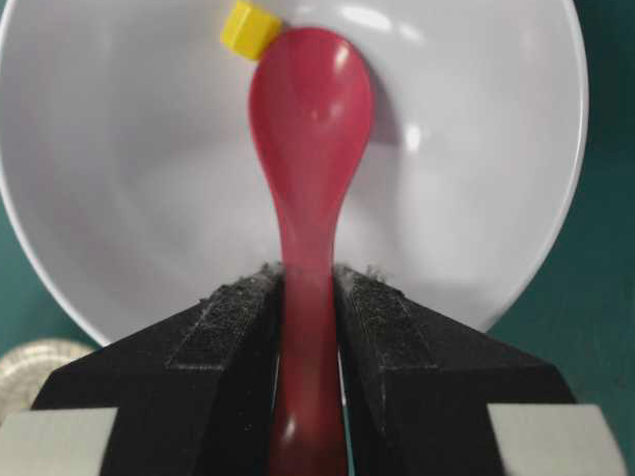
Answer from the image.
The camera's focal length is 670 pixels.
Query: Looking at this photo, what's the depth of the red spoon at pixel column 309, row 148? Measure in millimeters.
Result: About 182 mm.
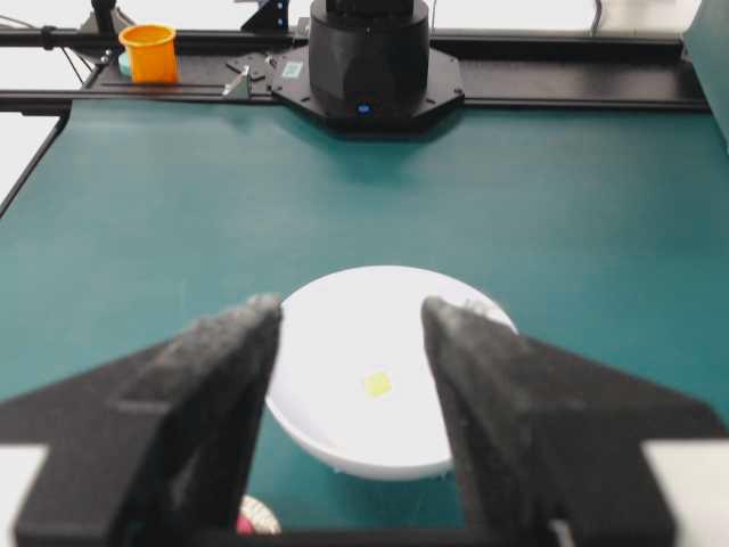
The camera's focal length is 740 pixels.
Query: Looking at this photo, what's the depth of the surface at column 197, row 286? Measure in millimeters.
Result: About 559 mm.
